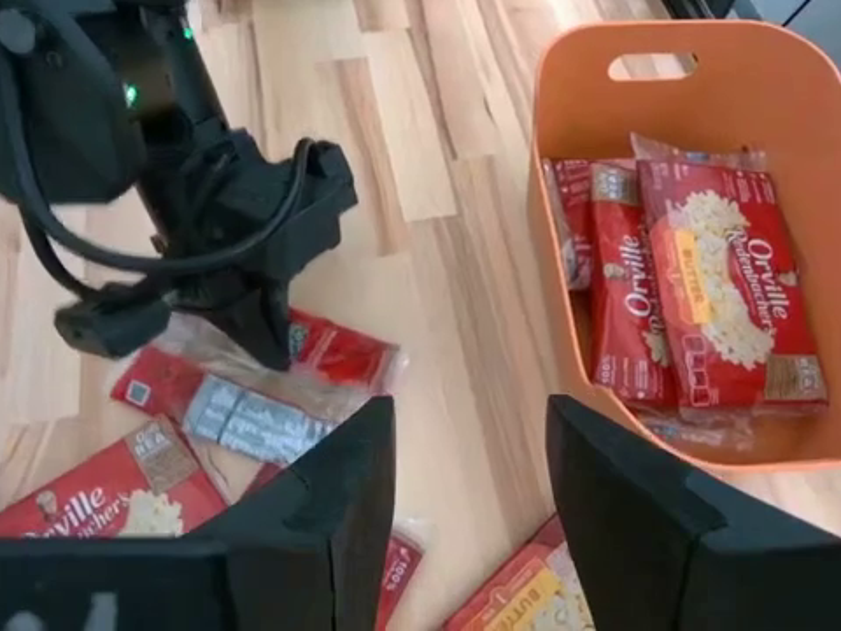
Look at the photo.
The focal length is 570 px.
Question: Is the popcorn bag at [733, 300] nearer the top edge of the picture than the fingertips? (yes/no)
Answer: Yes.

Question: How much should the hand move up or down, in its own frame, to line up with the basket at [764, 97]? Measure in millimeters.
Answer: Move the gripper 63 millimeters up.

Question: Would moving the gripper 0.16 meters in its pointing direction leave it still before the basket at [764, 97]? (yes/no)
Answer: yes

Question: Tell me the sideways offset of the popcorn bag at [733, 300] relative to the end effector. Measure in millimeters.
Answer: I'd say 177 millimeters to the right.

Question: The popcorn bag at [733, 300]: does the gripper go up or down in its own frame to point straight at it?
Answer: Move down.

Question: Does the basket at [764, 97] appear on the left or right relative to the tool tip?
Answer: Right!

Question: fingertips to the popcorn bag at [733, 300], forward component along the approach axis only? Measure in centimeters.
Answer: 23.0 centimeters from the fingertips.

